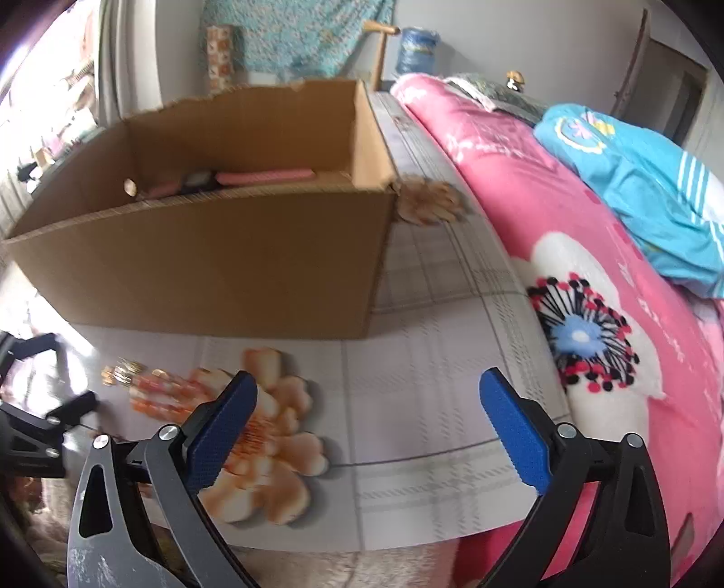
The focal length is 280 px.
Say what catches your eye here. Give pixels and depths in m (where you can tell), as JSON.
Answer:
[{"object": "blurred bracelet", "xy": [163, 396]}, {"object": "blue cloth", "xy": [633, 181]}, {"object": "pink flowered blanket", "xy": [588, 226], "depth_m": 0.263}]

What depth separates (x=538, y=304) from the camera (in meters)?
0.206

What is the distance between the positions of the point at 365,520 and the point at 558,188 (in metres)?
0.441

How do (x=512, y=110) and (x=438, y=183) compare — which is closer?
(x=438, y=183)

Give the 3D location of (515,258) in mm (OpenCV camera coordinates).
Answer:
(138, -38, 236)

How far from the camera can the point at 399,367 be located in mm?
168

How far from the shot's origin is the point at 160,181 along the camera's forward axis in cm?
26.4

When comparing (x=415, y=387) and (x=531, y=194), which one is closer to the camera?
(x=415, y=387)

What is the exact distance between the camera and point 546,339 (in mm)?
190

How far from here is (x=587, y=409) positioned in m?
0.143

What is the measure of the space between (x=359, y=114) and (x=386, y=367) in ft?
0.673

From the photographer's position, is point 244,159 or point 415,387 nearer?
point 415,387

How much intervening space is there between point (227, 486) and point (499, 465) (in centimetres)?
15.5

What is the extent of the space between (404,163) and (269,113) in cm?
17.3

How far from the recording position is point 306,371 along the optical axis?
0.543 feet

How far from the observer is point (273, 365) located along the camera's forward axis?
164 millimetres

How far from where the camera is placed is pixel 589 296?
0.613ft

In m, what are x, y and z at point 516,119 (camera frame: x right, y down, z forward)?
(0.383, -0.467, 0.544)
